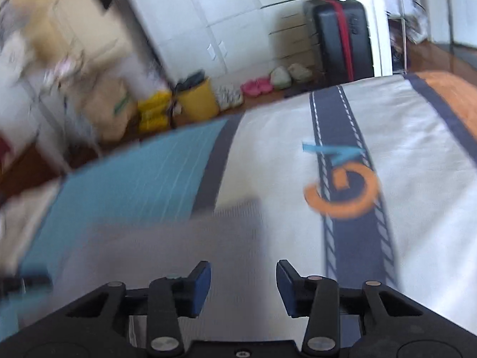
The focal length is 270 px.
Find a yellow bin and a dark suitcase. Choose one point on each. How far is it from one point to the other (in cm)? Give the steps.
Yellow bin: pixel (199, 104), depth: about 142.6 cm
Dark suitcase: pixel (337, 25), depth: about 77.3 cm
Gap across the image: about 60.5 cm
Depth gap = 142.6 - 77.3 = 65.3 cm
Straight-line distance = sqrt(gap across the image^2 + depth gap^2) = sqrt(60.5^2 + 65.3^2) = 89.0 cm
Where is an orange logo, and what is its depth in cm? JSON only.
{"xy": [357, 206], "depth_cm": 25.0}
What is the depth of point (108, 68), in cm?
160.5
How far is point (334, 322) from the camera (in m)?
0.07
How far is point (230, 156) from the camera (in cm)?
38.8
